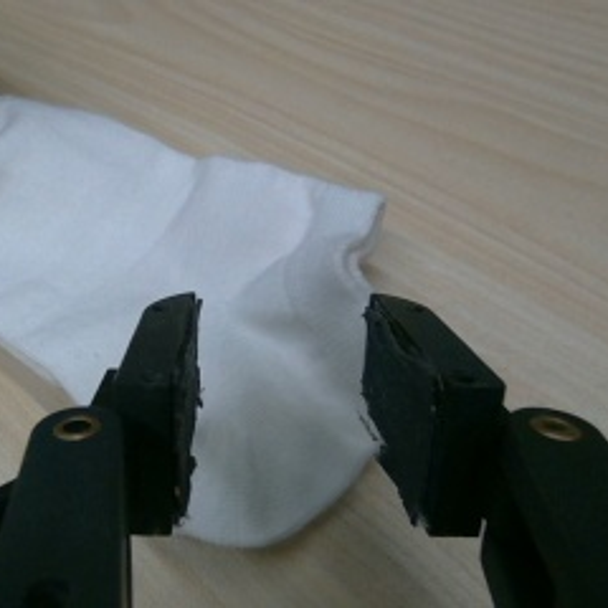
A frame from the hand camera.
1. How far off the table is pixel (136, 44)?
About 0.0 cm.
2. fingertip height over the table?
About 2.8 cm.
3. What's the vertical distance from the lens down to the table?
About 12.7 cm.
